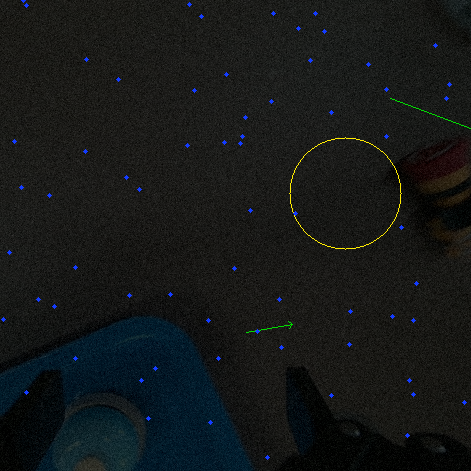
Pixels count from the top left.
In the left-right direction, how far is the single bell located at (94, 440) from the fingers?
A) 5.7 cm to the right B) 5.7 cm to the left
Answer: B
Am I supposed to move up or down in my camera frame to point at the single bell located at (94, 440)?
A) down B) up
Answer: A
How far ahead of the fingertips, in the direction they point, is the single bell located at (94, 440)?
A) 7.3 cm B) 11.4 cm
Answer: A
